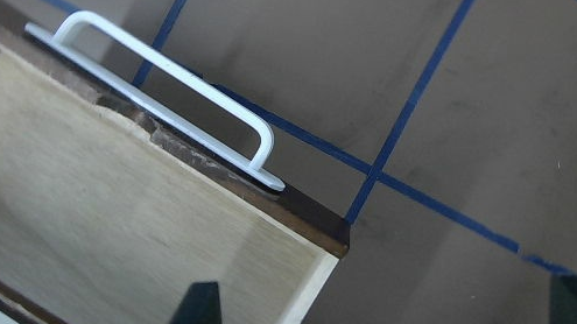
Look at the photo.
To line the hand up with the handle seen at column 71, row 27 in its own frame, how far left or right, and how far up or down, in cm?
19.8 cm to the left, then 8.2 cm up
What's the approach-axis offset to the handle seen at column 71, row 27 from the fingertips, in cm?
21.9 cm
